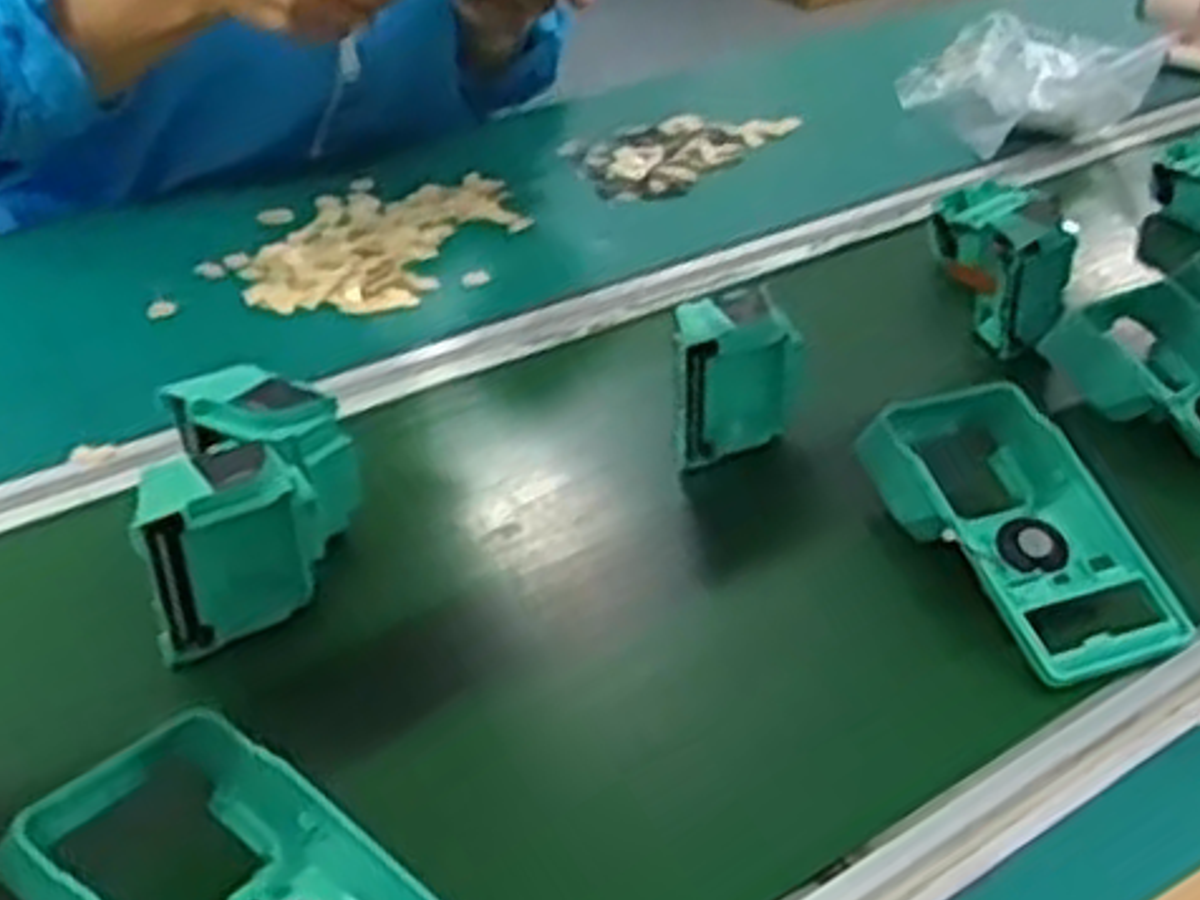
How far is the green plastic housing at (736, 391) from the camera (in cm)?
82.6
